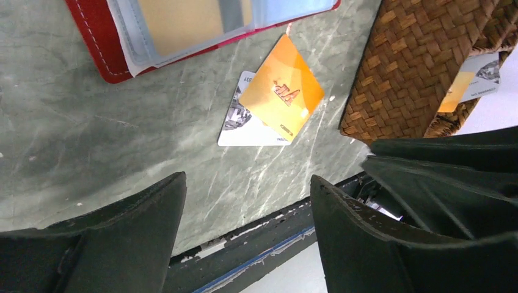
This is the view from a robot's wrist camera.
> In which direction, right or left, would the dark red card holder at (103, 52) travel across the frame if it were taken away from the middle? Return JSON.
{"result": "left"}
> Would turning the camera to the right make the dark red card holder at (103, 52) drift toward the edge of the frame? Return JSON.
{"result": "yes"}
